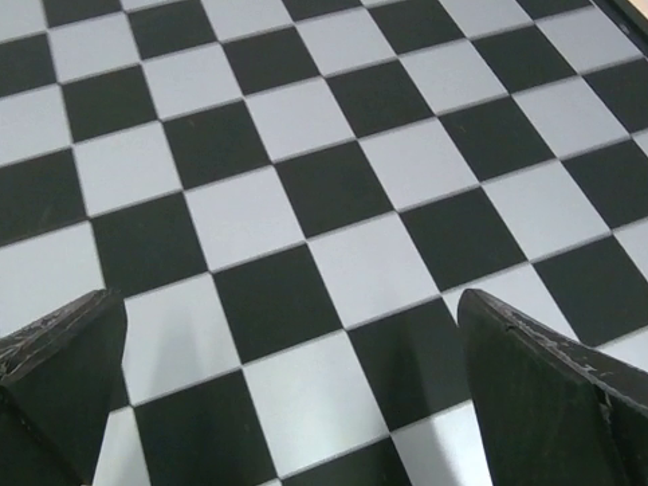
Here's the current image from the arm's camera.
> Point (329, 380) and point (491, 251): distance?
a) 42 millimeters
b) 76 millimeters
b)
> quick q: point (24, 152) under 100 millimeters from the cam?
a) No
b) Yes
a)
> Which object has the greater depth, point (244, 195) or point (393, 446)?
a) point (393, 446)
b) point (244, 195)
b)
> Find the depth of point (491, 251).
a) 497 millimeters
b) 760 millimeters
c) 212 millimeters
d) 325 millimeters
c)
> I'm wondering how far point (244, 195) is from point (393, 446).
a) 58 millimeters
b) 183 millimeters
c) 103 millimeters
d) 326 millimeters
c)
